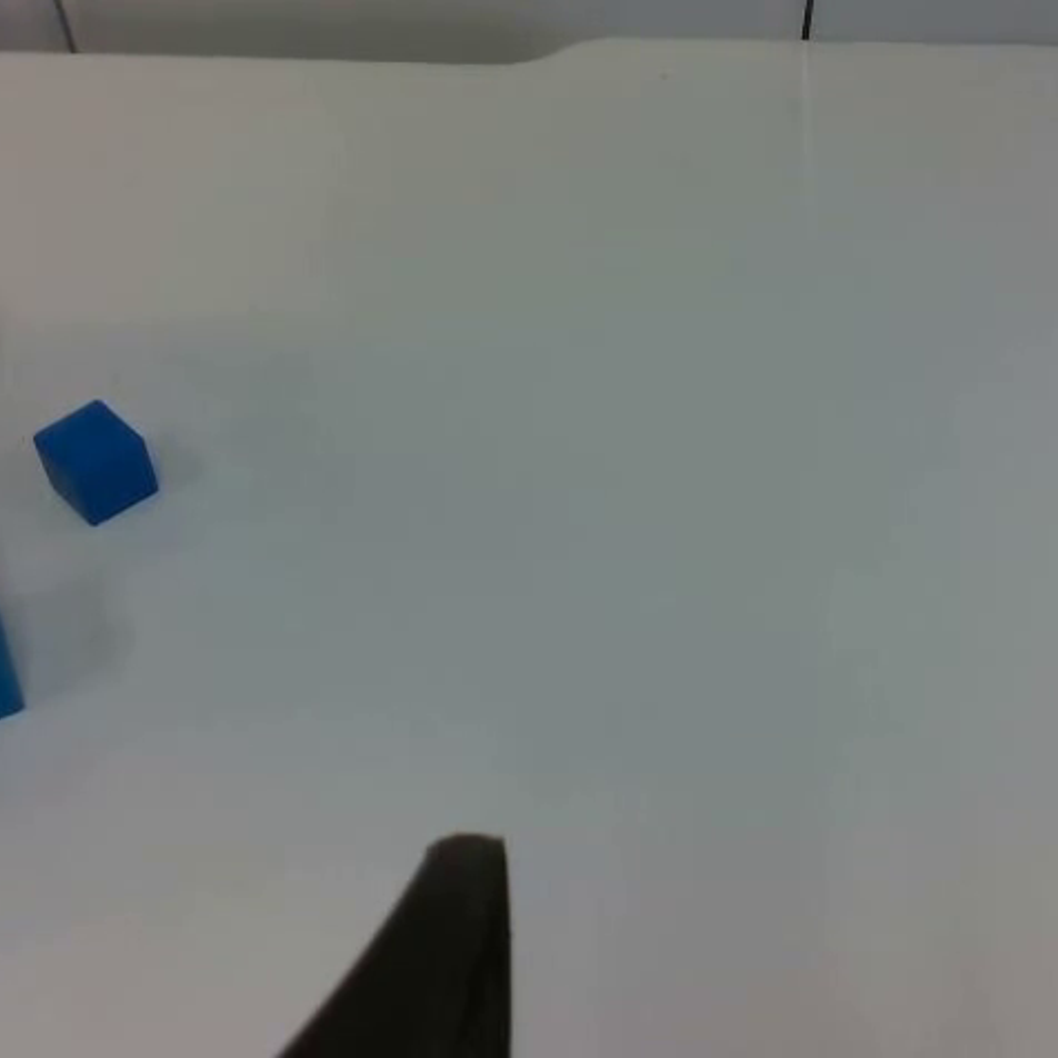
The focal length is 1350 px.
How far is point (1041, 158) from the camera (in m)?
0.662
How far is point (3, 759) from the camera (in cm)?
44.9
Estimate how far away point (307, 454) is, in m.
0.537
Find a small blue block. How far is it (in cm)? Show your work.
Position in the image: (96, 463)
Endpoints: (70, 413), (124, 510)
Size in the image = sqrt((124 - 70)**2 + (510 - 413)**2) = 111 px
True size ~ 4.1 cm
Distance = focal length * true size / size in the image = 1350 * 4.1 / 111 = 49.9 cm
